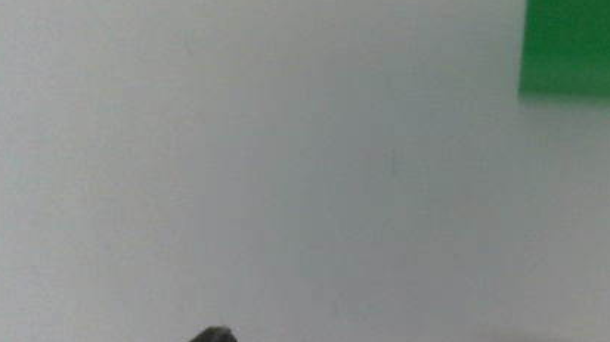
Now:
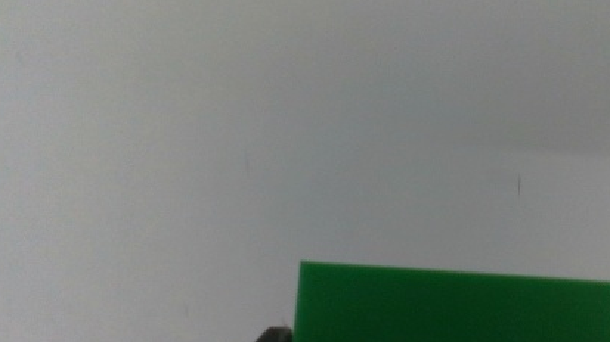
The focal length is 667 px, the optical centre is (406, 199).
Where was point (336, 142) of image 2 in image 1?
[473, 174]
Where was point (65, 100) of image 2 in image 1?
[222, 122]
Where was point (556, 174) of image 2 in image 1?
out of view
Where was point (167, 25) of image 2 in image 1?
[315, 51]
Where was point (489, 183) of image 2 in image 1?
out of view
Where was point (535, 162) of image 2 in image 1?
out of view
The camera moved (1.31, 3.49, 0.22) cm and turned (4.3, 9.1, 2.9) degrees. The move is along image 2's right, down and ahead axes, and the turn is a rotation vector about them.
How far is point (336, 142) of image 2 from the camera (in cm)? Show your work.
Same point in image 1: (473, 174)
Lens distortion: small
Corrected for the turn = (473, 174) rotated by (-4.3, -9.1, -2.9) degrees = (367, 223)
Parallax in y = 223 - 142 = 81 px
Pixels from centre = 223 - 199 = 24 px
Depth = (focal length · move down - pixels from centre · move ahead) / parallax = (667 · 3.49 - 24 · 0.22) / 81 = (2327.83 - 5.28) / 81 = 2322.55 / 81 = 28.7 cm
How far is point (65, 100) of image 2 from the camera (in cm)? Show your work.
Same point in image 1: (222, 122)
Lens distortion: small
Corrected for the turn = (222, 122) rotated by (-4.3, -9.1, -2.9) degrees = (100, 182)
Parallax in y = 182 - 100 = 82 px
Pixels from centre = 182 - 199 = -17 px
Depth = (focal length · move down - pixels from centre · move ahead) / parallax = (667 · 3.49 - (-17) · 0.22) / 82 = (2327.83 - (-3.74)) / 82 = 2331.57 / 82 = 28.4 cm
